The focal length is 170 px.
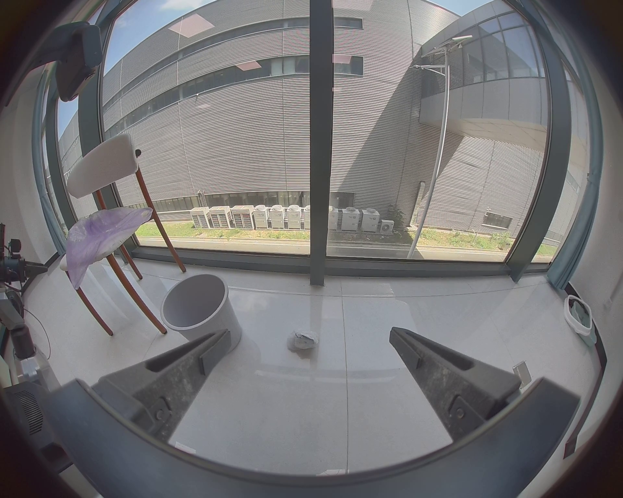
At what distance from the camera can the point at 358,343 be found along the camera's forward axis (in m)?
0.548

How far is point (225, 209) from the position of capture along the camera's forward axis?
79.8 cm

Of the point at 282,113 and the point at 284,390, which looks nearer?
the point at 284,390

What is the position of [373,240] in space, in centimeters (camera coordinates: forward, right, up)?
(82.2, 32.0, 4.6)

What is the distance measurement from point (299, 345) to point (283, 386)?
144 millimetres

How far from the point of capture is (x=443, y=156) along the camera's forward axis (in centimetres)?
55.6

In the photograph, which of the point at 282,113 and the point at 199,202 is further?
the point at 199,202

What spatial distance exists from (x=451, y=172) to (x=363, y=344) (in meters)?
0.827

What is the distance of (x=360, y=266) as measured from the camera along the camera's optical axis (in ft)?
2.727

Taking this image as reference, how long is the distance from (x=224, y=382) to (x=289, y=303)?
39.8 centimetres

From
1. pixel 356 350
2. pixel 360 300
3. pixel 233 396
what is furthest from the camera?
pixel 360 300

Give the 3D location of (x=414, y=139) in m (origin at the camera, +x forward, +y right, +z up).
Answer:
(0.541, 0.426, 0.447)

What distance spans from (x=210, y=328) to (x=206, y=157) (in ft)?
2.372

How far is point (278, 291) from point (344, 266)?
34.3 cm

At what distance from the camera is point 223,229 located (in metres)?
0.867

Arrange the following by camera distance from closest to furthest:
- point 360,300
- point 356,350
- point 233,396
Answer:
point 233,396
point 356,350
point 360,300

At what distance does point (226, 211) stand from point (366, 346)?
34.59 inches

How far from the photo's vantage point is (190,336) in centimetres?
37.3

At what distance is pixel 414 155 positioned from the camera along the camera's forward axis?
1.895 ft

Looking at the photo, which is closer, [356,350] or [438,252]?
[356,350]

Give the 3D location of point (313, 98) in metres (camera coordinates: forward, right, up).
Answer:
(0.381, 0.011, 0.432)

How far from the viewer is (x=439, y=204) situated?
26.54 inches

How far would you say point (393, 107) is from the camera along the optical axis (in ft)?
1.584
